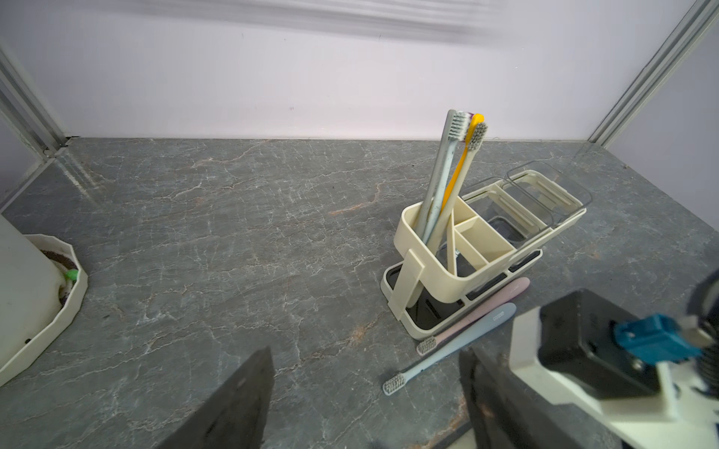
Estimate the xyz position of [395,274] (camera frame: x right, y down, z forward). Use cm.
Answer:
(3.9, 5.9, 30.1)

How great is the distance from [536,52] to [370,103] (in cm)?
34.4

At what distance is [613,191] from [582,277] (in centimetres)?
28.4

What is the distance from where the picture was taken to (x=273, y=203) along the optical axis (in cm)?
37.2

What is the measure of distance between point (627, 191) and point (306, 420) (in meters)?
0.693

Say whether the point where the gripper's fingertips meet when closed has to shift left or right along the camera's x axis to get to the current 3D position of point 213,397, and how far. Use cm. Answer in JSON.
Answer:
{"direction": "left", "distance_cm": 4.3}

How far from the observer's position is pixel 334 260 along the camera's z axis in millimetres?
321

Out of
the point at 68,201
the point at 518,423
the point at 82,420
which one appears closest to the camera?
the point at 518,423

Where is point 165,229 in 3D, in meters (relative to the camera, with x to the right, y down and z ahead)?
(-0.251, 0.010, 0.320)

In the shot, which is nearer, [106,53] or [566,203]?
[566,203]

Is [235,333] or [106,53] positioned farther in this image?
[106,53]

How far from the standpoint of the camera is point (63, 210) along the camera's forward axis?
32.1cm

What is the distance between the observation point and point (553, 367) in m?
0.117

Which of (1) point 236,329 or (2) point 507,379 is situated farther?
(1) point 236,329

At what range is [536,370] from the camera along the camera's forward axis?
0.119 m

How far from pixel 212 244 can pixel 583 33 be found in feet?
2.454

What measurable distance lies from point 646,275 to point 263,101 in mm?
671

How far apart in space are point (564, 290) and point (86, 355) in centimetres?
52.7

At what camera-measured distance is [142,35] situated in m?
0.376

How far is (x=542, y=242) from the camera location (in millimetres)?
257

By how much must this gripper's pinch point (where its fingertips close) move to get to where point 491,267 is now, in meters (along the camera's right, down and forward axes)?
(0.103, -0.016, 0.107)

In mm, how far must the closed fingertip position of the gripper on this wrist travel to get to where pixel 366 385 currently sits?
169

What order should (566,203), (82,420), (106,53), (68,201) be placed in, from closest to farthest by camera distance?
1. (82,420)
2. (566,203)
3. (68,201)
4. (106,53)

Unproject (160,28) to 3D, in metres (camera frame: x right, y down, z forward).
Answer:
(-0.301, -0.269, 0.375)

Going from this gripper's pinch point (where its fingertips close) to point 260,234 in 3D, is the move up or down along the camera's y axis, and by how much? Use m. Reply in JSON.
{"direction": "up", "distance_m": 0.034}

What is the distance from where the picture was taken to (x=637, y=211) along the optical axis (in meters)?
0.471

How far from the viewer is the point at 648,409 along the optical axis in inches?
4.46
